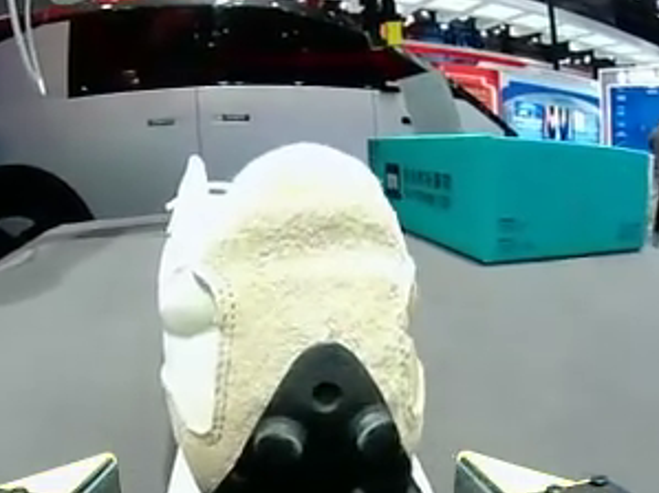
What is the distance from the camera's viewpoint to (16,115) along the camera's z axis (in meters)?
2.17

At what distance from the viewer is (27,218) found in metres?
2.27

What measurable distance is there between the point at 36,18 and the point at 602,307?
3009 mm

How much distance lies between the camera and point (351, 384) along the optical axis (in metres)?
0.09

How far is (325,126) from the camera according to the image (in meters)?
2.70

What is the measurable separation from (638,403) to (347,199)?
0.21 metres

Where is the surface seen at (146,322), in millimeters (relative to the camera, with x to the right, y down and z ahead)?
(-142, 58, 340)

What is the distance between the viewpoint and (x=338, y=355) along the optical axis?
0.301ft

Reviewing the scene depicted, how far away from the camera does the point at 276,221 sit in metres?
0.10

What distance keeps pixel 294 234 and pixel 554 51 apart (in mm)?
7692

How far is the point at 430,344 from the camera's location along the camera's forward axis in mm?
294

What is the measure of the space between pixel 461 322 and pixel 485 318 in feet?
0.07

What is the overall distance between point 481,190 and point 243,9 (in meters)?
2.53

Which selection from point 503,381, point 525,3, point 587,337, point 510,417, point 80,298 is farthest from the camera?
point 525,3

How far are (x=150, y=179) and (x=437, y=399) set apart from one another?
98.19 inches

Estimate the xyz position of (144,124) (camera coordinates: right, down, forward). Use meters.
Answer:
(-1.003, -0.697, 2.381)

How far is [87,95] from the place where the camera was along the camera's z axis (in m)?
2.28

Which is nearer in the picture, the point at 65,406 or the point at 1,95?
the point at 65,406

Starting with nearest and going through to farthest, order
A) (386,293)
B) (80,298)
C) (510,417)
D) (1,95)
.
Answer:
1. (386,293)
2. (510,417)
3. (80,298)
4. (1,95)

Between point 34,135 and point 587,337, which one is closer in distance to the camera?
point 587,337

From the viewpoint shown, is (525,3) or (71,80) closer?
(71,80)

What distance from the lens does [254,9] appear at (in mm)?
2528

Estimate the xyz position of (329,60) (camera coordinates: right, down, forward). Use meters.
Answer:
(0.016, -1.151, 2.726)
